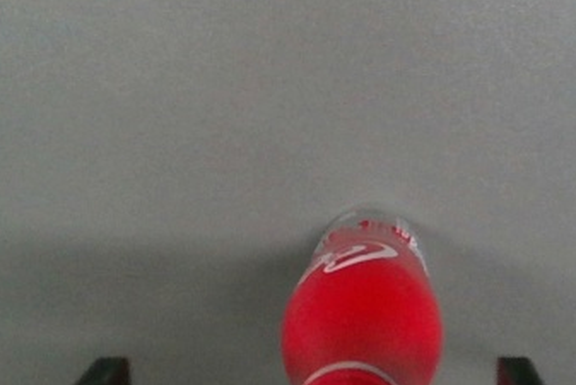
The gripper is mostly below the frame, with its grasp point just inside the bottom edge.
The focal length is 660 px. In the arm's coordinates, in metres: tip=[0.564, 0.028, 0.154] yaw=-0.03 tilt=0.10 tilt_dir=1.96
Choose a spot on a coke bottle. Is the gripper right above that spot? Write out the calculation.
Coke bottle: at (359, 360)
Where the gripper would land: (306, 372)
Offset right in the image ~ 0.012 m
Offset up in the image ~ -0.002 m
Image right, in the arm's axes = (cos(yaw), sin(yaw)) = (cos(-0.03), sin(-0.03)) = (1.000, -0.030)
Image up, in the arm's axes = (-sin(yaw), cos(yaw)) = (0.030, 1.000)
Move = offset right * image right + offset up * image up = 0.012 * (1.000, -0.030) + (-0.002) * (0.030, 1.000) = (0.012, -0.002) m
New position = tip + move = (0.564, 0.028) + (0.012, -0.002) = (0.576, 0.026) m
Distance to move = sqrt(0.012**2 + (-0.002)**2) = 0.012 m
Lined up (within 0.02 m)? 0.012 < 0.02, so yes
